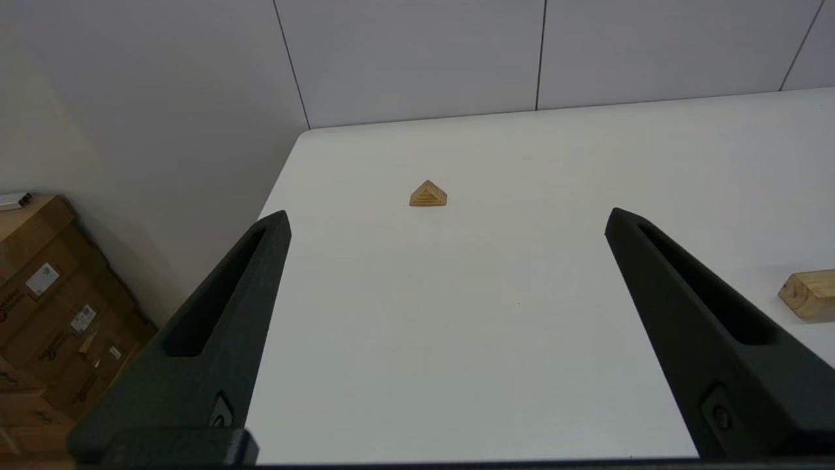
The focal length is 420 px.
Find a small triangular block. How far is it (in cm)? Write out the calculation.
Location: (427, 196)
Opposite edges: (412, 193), (445, 193)
Span in the image = 445 - 412 = 33 px
True span ≈ 4.3 cm
Depth = focal length * true span / span in the image = 420 * 4.3 / 33 = 54.7 cm
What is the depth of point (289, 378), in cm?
36.5
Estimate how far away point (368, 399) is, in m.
0.34
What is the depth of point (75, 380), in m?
0.95
